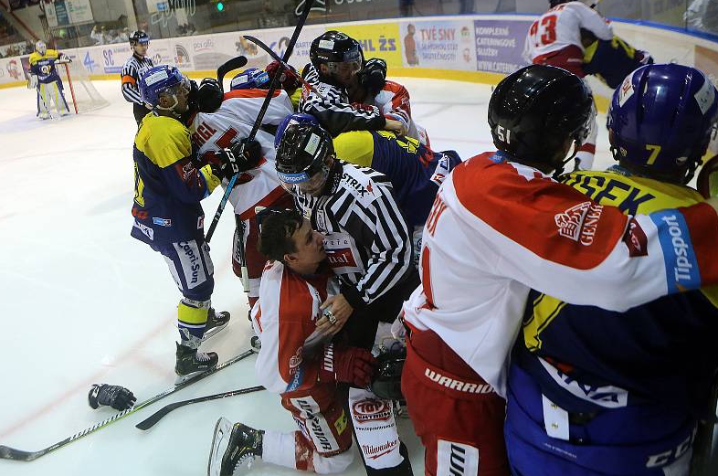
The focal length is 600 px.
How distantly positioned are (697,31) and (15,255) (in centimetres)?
562

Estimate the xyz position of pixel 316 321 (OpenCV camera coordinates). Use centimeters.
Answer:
(-14, 27, 193)

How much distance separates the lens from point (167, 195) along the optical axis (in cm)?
278

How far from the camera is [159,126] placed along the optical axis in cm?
259

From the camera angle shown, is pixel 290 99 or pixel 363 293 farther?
pixel 290 99

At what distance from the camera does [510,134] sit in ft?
3.57

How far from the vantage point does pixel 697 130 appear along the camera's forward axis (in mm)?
962

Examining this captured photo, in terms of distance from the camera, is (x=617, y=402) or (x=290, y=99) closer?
(x=617, y=402)

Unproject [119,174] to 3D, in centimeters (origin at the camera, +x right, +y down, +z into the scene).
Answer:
(-277, -74, 689)

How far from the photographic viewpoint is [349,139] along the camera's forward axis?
7.70 ft

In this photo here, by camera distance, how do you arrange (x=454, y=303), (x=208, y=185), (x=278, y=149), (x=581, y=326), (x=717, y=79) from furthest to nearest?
(x=717, y=79)
(x=208, y=185)
(x=278, y=149)
(x=454, y=303)
(x=581, y=326)

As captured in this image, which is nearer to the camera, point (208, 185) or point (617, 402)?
point (617, 402)

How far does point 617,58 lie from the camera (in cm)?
393

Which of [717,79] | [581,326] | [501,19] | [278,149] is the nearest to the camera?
[581,326]

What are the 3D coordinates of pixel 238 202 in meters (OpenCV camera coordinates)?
(-0.57, -0.17, 2.85)

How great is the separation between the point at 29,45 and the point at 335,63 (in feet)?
60.5

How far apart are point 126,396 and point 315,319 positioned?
1.35 metres

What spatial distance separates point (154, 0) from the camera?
15.3 metres

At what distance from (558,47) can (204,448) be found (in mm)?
3214

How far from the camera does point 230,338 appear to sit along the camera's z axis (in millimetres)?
3265

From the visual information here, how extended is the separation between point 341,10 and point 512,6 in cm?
393

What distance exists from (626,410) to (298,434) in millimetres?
1399

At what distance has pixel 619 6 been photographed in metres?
6.13
